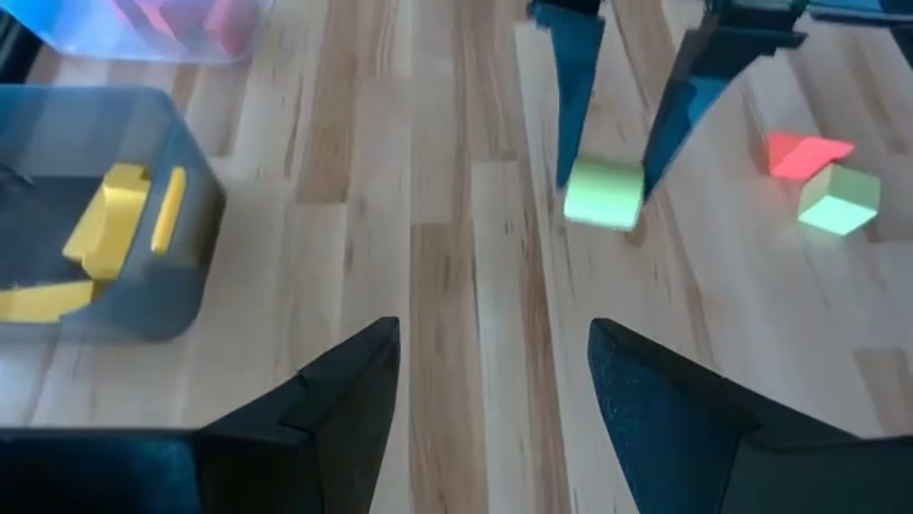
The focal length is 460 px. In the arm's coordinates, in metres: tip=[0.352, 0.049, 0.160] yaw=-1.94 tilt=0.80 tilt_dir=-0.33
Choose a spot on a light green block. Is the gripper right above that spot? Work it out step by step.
Light green block: at (838, 202)
Where the gripper would land: (489, 425)
Error right in the picture ≈ 0.222 m
Error up in the picture ≈ 0.130 m
Picture right, in the arm's axes = (cos(yaw), sin(yaw)) = (cos(-1.94), sin(-1.94)) = (-0.361, -0.933)
Picture up, in the arm's axes = (-sin(yaw), cos(yaw)) = (0.933, -0.361)
Move = error right × picture right + error up × picture up = 0.222 × (-0.361, -0.933) + 0.130 × (0.933, -0.361) = (0.041, -0.254) m
Target = tip + move = (0.352, 0.049) + (0.041, -0.254) = (0.393, -0.205) m
Distance to move = √(0.041² + (-0.254)²) = 0.257 m
Lined up (within 0.02 m)? 0.257 ≥ 0.02, so no
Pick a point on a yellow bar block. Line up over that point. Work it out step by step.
Yellow bar block: at (39, 304)
Where the gripper would land: (489, 425)
Error right in the picture ≈ -0.269 m
Error up in the picture ≈ 0.065 m
Picture right, in the arm's axes = (cos(yaw), sin(yaw)) = (cos(-1.94), sin(-1.94)) = (-0.361, -0.933)
Picture up, in the arm's axes = (-sin(yaw), cos(yaw)) = (0.933, -0.361)
Move = error right × picture right + error up × picture up = -0.269 × (-0.361, -0.933) + 0.065 × (0.933, -0.361) = (0.158, 0.228) m
Target = tip + move = (0.352, 0.049) + (0.158, 0.228) = (0.510, 0.277) m
Distance to move = √(0.158² + 0.228²) = 0.277 m
Lined up before the move (within 0.02 m)? 0.277 ≥ 0.02, so no
